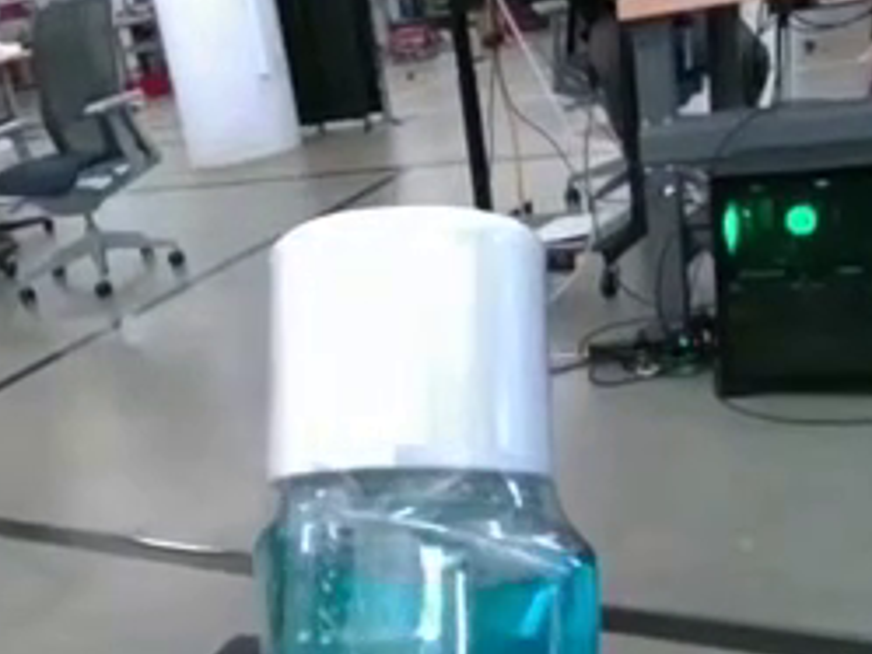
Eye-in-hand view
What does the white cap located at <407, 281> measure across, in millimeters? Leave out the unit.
24

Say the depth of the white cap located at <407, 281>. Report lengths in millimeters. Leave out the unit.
97

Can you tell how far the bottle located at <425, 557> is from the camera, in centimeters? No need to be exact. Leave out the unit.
9

